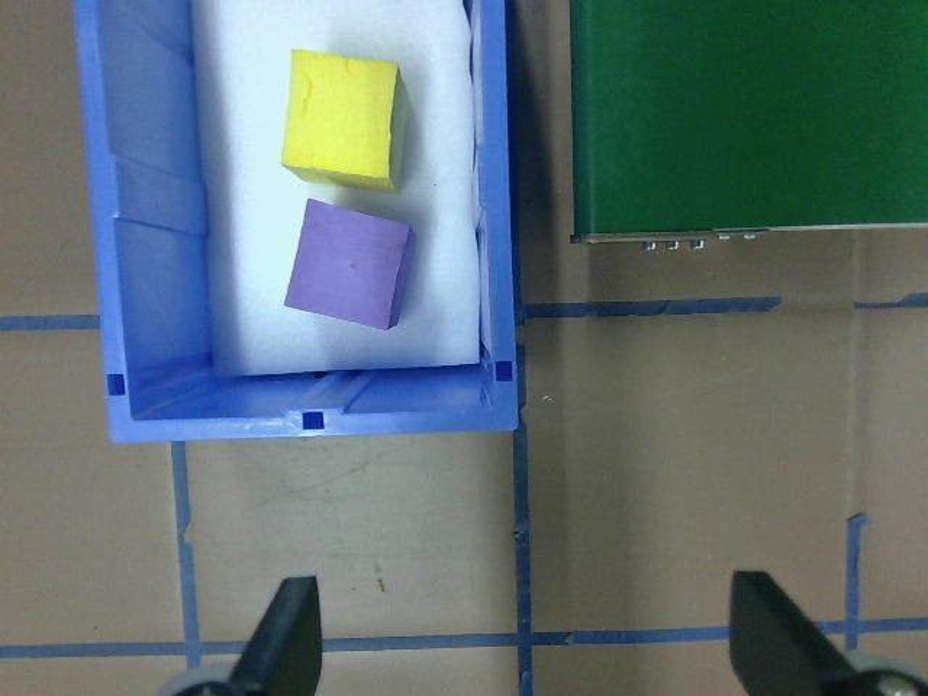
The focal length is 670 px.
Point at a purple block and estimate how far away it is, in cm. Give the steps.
Position in the image: (348, 264)
Edges: (297, 252), (403, 278)
Apparent size = √((403 − 297)² + (278 − 252)²) = 109 px
Real size ≈ 5.9 cm
Distance = focal length × real size ÷ apparent size = 670 × 5.9 ÷ 109 = 36.3 cm
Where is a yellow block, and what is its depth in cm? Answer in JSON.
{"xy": [342, 119], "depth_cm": 36.3}
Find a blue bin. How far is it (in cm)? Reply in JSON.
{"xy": [147, 289], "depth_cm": 35.2}
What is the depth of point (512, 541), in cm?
47.9
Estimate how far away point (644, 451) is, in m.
0.47
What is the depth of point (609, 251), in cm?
46.0
